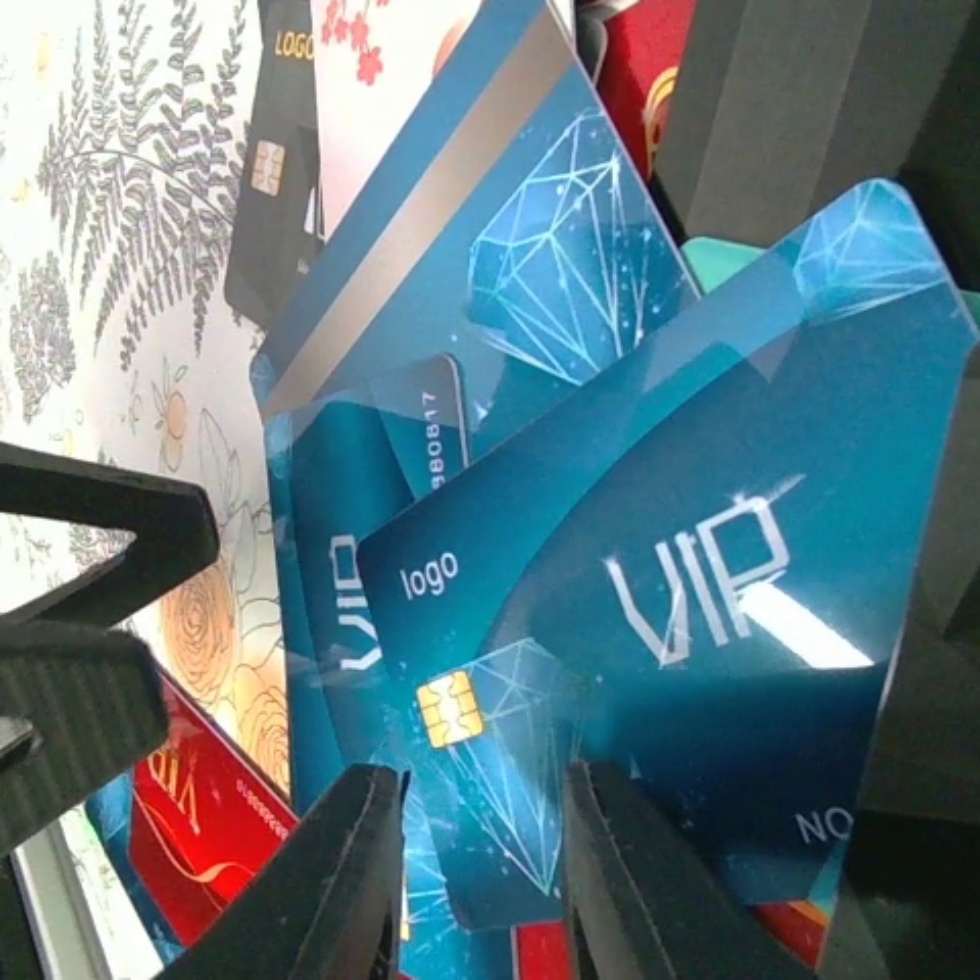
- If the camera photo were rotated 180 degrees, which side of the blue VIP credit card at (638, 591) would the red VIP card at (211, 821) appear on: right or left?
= right
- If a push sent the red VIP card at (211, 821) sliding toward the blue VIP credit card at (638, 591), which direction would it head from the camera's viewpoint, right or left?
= right
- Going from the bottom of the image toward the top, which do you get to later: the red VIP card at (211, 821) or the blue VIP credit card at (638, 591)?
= the blue VIP credit card
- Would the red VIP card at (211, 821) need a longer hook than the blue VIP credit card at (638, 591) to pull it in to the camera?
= yes
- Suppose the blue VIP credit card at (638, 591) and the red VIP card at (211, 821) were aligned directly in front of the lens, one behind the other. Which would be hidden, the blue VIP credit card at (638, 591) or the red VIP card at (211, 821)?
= the red VIP card
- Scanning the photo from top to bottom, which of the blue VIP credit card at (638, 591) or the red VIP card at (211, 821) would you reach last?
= the red VIP card
